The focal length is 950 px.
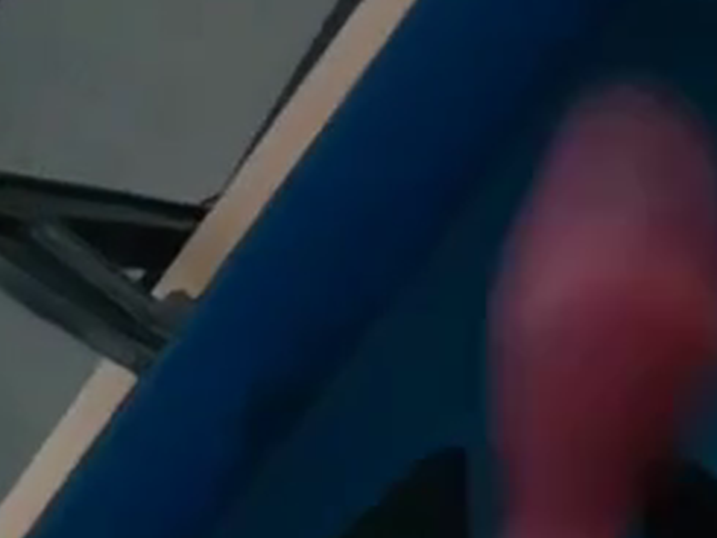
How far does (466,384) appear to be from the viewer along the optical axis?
0.222m

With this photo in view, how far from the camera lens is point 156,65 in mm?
1304

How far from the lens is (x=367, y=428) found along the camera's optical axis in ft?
0.758

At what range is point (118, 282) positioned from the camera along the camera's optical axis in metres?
0.236

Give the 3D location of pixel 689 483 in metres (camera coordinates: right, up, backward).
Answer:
(0.034, -0.022, -0.093)

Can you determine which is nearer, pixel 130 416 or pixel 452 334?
pixel 130 416

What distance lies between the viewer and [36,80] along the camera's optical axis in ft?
4.548

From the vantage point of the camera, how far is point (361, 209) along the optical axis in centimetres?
18.9

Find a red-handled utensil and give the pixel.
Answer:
(604, 331)

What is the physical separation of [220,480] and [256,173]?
0.080 m

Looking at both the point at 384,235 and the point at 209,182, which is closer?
the point at 384,235

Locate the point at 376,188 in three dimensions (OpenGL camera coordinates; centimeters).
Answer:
(0.4, 1.5, -18.8)

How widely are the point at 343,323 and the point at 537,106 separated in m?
0.066

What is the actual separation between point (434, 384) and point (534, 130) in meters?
0.064

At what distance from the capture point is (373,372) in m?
0.231

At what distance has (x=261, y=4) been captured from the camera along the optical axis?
1241 mm

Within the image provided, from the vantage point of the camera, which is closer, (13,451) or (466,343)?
(466,343)

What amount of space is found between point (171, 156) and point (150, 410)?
1134mm
